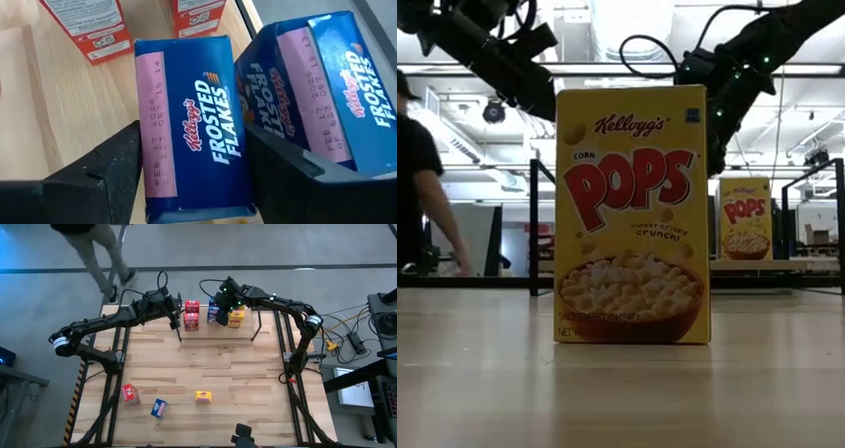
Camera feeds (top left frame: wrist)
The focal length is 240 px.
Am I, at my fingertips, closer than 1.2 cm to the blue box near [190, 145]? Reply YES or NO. NO
